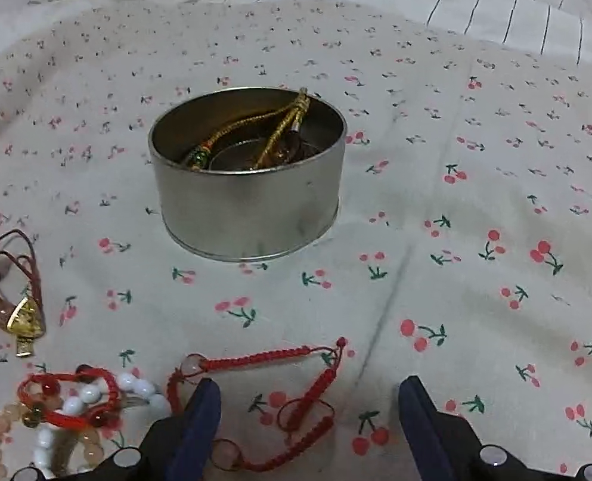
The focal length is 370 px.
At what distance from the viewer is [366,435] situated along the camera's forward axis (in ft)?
0.343

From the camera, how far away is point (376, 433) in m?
0.104

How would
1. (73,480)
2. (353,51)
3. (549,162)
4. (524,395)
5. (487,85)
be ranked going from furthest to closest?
(353,51)
(487,85)
(549,162)
(524,395)
(73,480)

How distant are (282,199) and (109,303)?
9.2 centimetres

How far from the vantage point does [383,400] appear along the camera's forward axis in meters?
0.109

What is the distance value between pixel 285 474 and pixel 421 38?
41.0cm

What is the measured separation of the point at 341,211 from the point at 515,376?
0.117 m

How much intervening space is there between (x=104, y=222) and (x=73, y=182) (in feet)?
0.236

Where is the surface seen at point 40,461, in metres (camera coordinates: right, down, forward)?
(-0.103, 0.081, 0.098)

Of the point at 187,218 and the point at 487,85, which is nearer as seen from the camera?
the point at 187,218

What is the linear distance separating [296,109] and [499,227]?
118mm

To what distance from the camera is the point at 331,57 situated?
1.068 feet

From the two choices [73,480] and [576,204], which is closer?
[73,480]

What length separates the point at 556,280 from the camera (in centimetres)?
14.2

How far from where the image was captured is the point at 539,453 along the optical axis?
0.286 feet

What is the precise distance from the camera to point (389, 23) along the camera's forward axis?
0.400 metres

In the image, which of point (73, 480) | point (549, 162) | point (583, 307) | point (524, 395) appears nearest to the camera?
point (73, 480)

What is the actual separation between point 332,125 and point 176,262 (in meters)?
0.105

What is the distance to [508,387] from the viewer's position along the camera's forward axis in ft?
0.347

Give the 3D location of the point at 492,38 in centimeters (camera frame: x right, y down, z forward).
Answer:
(26.5, -29.5, 40.3)

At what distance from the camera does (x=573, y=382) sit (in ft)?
0.354

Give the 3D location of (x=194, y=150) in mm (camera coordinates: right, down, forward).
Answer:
(-60, -55, 211)

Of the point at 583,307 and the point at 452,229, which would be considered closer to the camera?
the point at 583,307
